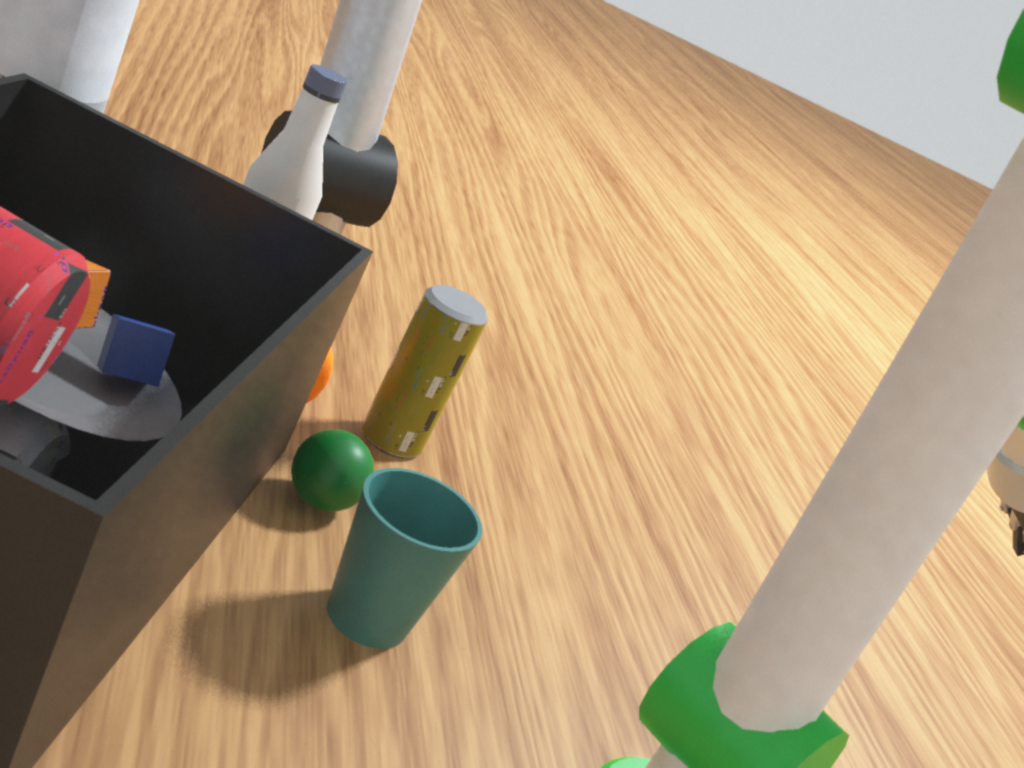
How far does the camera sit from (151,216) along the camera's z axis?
30.67 inches

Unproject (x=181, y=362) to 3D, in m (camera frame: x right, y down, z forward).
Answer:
(-0.236, -0.015, 0.817)

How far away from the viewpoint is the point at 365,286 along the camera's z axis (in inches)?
45.82

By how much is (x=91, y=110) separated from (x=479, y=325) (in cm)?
30.5

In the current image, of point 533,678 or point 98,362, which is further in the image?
point 533,678

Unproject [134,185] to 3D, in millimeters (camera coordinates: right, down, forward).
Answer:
(-255, -134, 773)

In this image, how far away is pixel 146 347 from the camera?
0.668m

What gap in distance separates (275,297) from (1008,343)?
49.7 centimetres

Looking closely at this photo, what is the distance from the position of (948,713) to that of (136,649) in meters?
0.670

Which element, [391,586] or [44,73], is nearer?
[391,586]

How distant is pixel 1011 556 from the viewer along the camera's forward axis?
4.400 feet

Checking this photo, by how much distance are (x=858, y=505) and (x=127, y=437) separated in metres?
0.376

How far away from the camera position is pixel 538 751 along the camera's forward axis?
0.683 metres

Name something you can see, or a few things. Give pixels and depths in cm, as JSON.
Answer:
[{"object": "ball", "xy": [331, 469], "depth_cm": 76.2}, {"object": "cup", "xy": [396, 563], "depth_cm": 65.7}]

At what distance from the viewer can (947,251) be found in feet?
10.686

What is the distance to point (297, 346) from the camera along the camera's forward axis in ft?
2.164

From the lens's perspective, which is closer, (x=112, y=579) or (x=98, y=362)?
(x=112, y=579)

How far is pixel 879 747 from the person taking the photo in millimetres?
857
